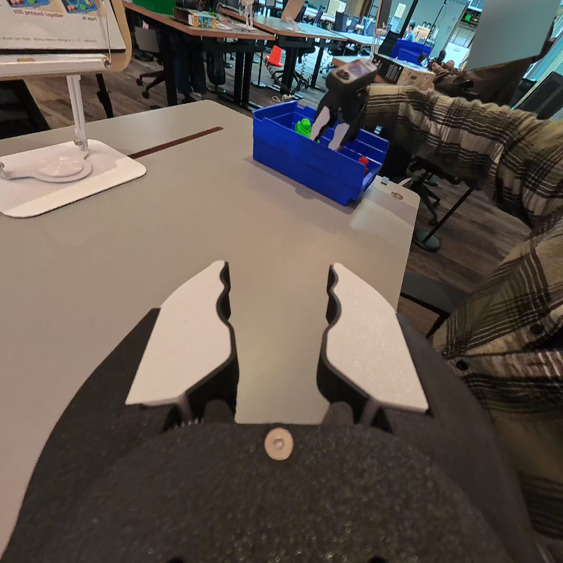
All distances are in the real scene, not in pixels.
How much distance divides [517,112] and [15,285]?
0.782 metres

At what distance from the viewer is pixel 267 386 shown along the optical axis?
0.265 meters

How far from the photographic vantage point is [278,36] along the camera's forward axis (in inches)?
101.17

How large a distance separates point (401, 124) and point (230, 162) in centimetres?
38.0

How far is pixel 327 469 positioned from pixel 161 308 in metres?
0.075

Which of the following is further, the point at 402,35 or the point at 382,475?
the point at 402,35

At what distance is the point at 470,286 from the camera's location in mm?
1679

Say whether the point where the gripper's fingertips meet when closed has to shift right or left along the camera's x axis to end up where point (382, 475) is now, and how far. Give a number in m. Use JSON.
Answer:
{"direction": "right", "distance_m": 0.020}

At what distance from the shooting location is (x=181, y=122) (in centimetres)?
64.3

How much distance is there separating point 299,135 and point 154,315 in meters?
0.523

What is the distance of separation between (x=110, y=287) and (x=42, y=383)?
0.384 feet

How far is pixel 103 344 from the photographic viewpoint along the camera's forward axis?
25.6 cm

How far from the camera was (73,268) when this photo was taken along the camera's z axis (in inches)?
11.93

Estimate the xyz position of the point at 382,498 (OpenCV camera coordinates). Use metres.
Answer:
(0.018, 0.039, 0.043)

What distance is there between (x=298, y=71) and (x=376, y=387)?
5526 millimetres

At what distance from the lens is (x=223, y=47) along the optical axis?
6.914 ft

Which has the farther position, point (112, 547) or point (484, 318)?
point (484, 318)

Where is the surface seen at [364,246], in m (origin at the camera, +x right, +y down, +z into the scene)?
(0.165, -0.070, 0.468)

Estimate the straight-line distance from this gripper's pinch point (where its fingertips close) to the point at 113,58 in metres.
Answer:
0.486

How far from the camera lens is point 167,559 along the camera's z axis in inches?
1.42

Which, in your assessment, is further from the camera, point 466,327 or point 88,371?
point 466,327

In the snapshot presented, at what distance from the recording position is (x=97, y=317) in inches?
10.71

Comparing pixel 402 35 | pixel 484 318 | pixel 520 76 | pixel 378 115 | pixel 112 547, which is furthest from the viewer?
pixel 402 35

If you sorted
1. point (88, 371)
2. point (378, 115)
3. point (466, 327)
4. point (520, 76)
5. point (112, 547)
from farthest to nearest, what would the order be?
point (520, 76) > point (378, 115) > point (466, 327) > point (88, 371) > point (112, 547)

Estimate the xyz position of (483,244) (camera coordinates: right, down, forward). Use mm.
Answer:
(1823, -337, 2130)

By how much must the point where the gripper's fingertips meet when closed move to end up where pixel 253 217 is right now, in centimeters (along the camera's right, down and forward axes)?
(-5.3, -11.2, 30.7)

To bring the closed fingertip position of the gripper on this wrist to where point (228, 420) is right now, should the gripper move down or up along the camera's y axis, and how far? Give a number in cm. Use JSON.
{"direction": "down", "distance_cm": 4.3}
